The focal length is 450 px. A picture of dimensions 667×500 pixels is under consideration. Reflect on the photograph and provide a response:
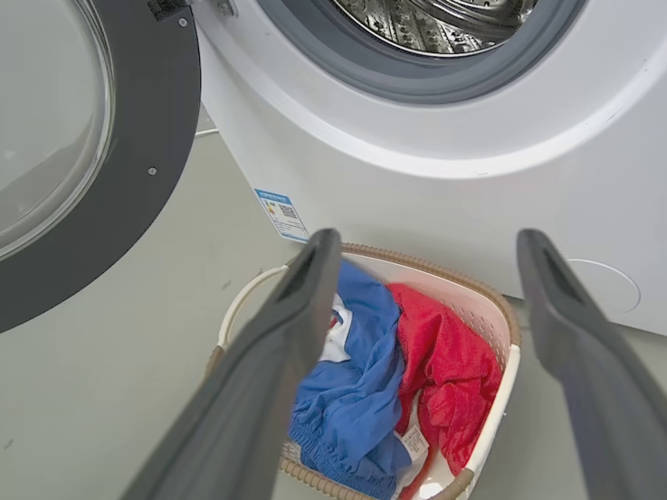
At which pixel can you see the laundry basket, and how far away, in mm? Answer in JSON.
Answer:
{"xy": [500, 402], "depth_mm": 359}

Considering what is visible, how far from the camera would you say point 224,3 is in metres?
0.475

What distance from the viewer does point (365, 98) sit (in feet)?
1.540

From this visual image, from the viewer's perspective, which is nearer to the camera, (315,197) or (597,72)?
(597,72)

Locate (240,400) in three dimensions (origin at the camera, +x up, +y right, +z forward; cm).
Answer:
(-2.3, -1.4, 7.5)

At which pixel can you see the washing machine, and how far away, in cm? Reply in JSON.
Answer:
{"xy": [478, 194], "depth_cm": 45.9}

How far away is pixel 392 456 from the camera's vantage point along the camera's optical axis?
1.464ft

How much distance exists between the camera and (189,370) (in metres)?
0.713

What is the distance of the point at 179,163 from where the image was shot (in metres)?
0.515

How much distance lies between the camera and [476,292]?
46.6 centimetres

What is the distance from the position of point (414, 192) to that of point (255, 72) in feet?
0.745

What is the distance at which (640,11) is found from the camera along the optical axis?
10.41 inches

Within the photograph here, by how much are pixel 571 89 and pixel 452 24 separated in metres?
0.427

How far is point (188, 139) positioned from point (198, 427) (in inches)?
18.80

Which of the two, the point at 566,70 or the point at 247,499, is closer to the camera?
the point at 247,499

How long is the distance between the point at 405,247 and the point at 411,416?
0.218 m

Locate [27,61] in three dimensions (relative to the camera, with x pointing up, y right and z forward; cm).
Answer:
(15.4, -24.7, 39.6)

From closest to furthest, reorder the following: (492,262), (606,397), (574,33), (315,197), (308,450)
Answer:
(606,397) → (574,33) → (308,450) → (492,262) → (315,197)

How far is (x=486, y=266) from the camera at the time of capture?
549 mm
